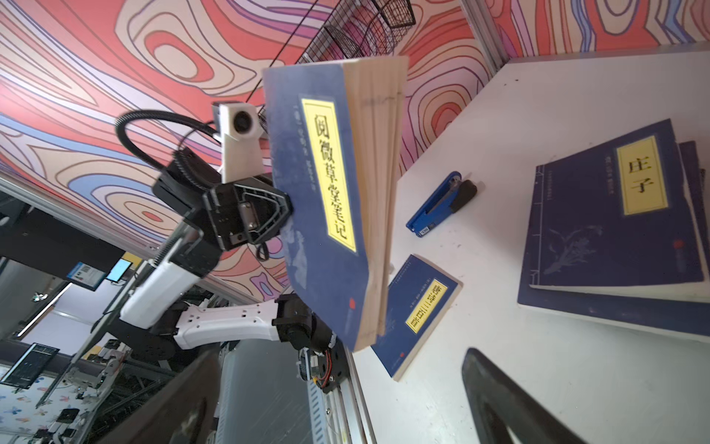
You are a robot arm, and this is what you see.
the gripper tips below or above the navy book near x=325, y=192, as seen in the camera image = below
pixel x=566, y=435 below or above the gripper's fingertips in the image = below
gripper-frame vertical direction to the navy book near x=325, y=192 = up
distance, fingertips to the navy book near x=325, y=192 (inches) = 4.2
